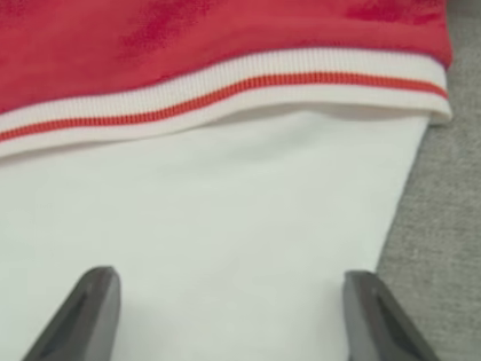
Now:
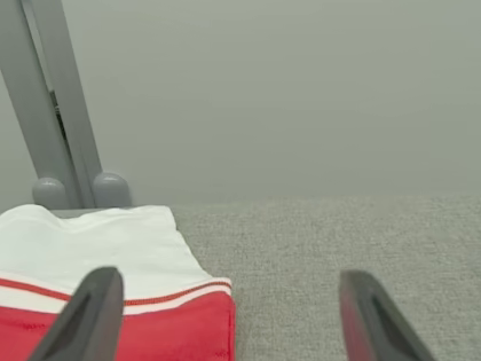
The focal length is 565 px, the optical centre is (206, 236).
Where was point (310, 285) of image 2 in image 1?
out of view
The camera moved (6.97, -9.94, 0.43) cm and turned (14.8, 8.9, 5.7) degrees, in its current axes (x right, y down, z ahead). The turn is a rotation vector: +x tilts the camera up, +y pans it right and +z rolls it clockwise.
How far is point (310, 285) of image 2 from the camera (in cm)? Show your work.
Same point in image 1: out of view, so can't triangulate
Depth by eye ≈ 25.0 cm
